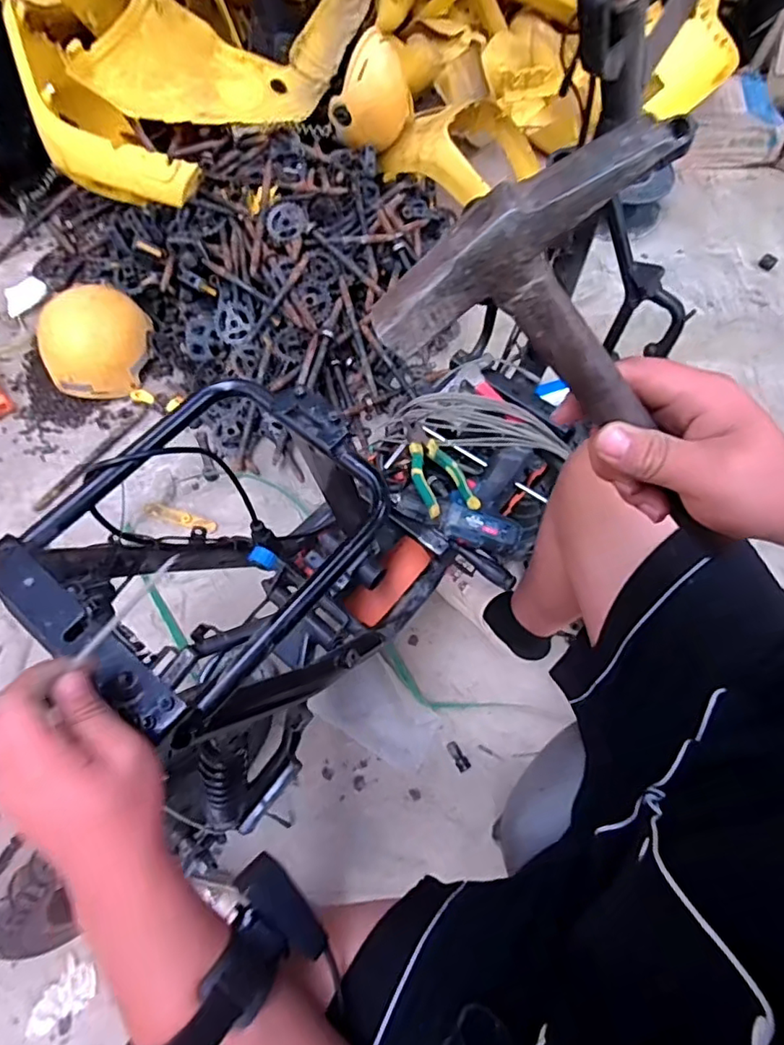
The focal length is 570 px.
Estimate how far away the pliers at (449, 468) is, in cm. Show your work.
Opposite edges: (429, 434), (466, 507)
Physical span across the view ≈ 12.0 cm
Apparent span = √((466 − 429)² + (507 − 434)²) = 82 px
Distance from the camera = focal length × physical span / apparent span = 570 × 12.0 / 82 = 83.4 cm
